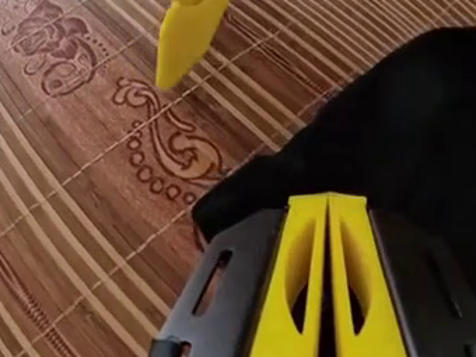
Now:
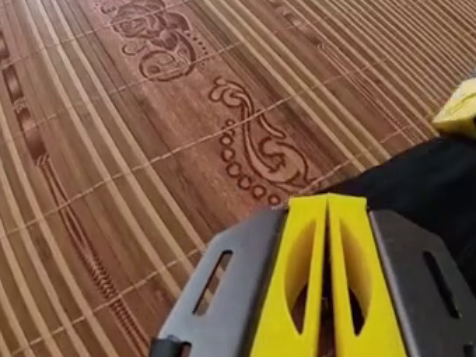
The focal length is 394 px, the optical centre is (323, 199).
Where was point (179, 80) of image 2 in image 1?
[82, 89]
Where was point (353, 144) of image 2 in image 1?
[267, 124]
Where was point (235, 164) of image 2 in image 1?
[146, 168]
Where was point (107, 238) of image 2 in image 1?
[33, 271]
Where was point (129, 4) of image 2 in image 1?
[28, 19]
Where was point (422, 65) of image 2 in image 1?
[343, 16]
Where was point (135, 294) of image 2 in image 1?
[66, 321]
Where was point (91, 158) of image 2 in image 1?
[8, 193]
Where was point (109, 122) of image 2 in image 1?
[20, 151]
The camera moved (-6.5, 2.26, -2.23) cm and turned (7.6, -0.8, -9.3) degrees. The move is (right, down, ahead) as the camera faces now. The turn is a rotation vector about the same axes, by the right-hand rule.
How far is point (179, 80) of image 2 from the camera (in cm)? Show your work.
In image 1: (82, 89)
Lens distortion: too large to triangulate
Depth ≈ 35.7 cm
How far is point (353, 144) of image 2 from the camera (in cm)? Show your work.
In image 1: (267, 124)
Lens distortion: small
Corrected for the turn = (267, 124) rotated by (-7.6, 0.8, 9.3) degrees = (282, 170)
Parallax in x = 282 − 353 = -71 px
Pixels from centre = 282 − 323 = -41 px
Depth = (focal length × move right − pixels from centre × move ahead) ÷ parallax = (394 × (-6.5) − (-41) × (-2.23)) ÷ (-71) = (-2561 − 91.43) ÷ (-71) = -2652.43 ÷ (-71) = 37.4 cm
